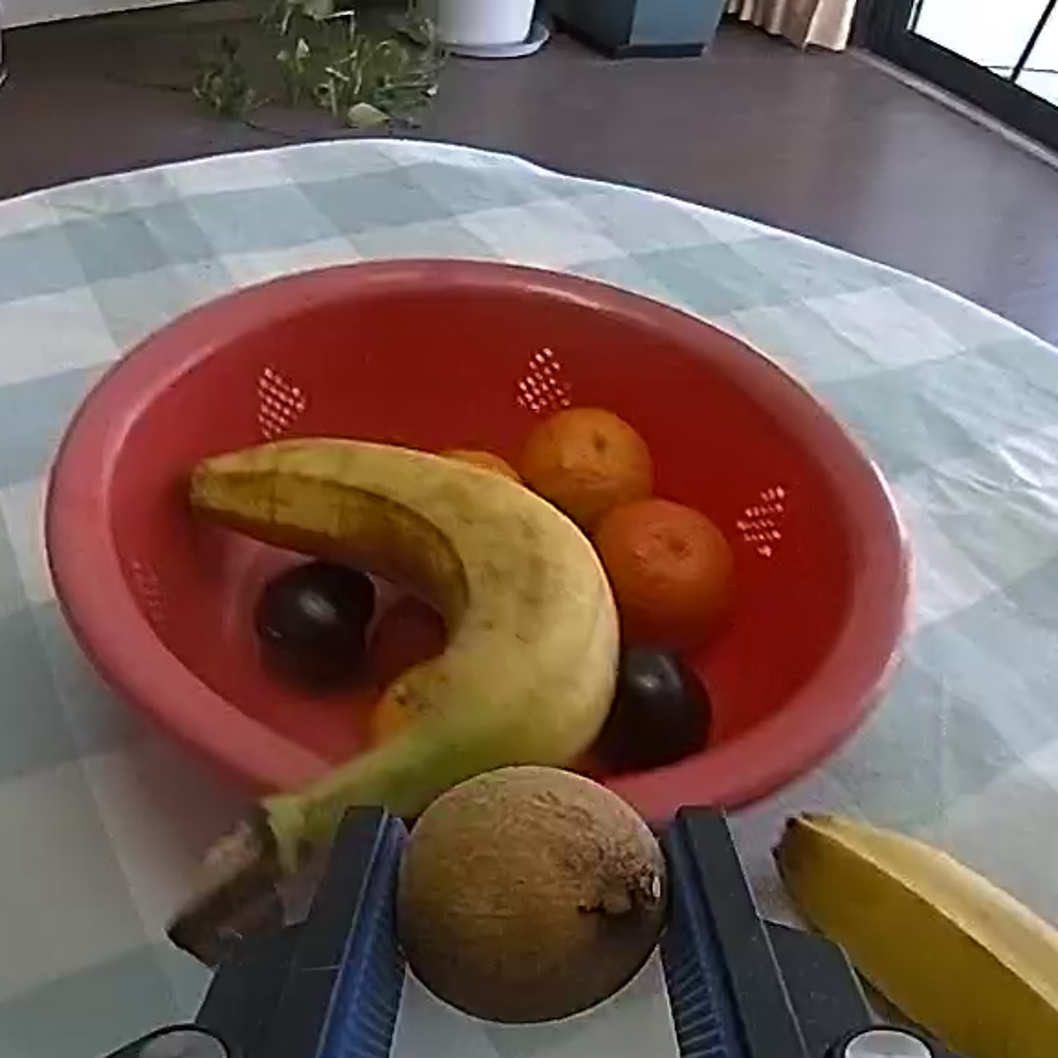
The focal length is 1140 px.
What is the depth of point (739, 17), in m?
2.533
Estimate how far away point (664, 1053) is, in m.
0.215
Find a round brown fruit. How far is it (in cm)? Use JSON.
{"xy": [534, 917], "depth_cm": 10.2}
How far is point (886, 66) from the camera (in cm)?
250.8
